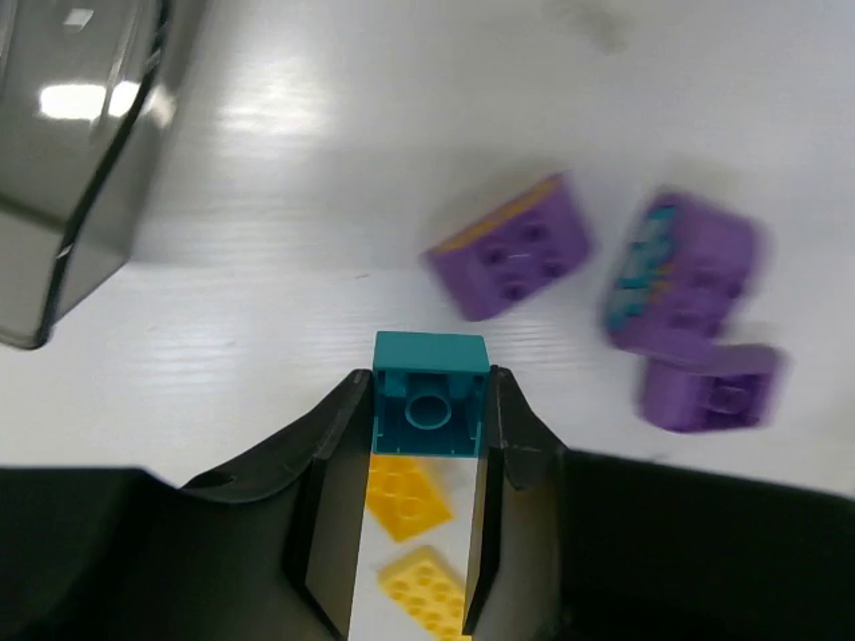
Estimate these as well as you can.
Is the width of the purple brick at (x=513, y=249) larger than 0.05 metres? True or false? False
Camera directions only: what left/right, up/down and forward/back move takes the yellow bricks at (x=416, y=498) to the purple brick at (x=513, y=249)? 0.036 metres to the right / 0.103 metres up / 0.040 metres back
